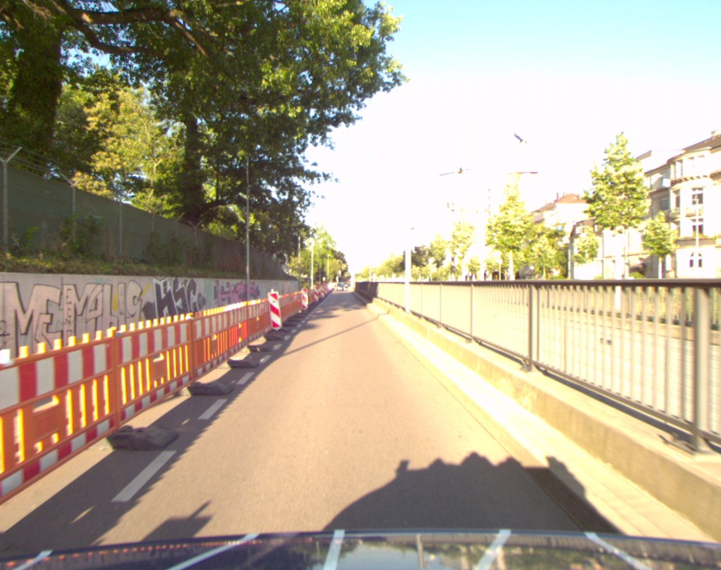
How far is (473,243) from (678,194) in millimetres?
39940

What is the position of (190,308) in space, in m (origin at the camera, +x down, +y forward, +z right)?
(0.78, 15.40, -5.48)

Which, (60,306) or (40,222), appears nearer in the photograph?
(60,306)

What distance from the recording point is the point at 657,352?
3.17m

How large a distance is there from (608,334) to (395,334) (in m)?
10.1

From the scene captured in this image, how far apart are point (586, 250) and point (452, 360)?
42.6m

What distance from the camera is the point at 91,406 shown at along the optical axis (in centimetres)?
422

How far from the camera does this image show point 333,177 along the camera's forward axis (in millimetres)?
26902

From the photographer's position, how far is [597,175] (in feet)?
51.7

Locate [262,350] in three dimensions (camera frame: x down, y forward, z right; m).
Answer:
(1.51, 11.15, -2.27)

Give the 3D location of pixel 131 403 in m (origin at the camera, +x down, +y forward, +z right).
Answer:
(1.23, 5.00, -2.41)

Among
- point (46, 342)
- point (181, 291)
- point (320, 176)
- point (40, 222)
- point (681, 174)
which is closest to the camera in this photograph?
point (46, 342)

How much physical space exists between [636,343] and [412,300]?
11.1 m

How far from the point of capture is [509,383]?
18.3ft

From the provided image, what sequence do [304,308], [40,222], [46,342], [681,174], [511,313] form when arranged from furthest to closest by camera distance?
[681,174] → [304,308] → [40,222] → [46,342] → [511,313]

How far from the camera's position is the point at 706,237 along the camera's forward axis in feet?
186

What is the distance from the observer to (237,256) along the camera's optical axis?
2990 cm

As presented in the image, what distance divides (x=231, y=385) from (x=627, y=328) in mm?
6126

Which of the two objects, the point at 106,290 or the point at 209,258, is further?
the point at 209,258

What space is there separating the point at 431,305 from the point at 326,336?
446cm

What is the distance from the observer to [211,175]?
25581mm

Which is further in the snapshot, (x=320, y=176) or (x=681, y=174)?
(x=681, y=174)

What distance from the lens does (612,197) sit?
15720 millimetres
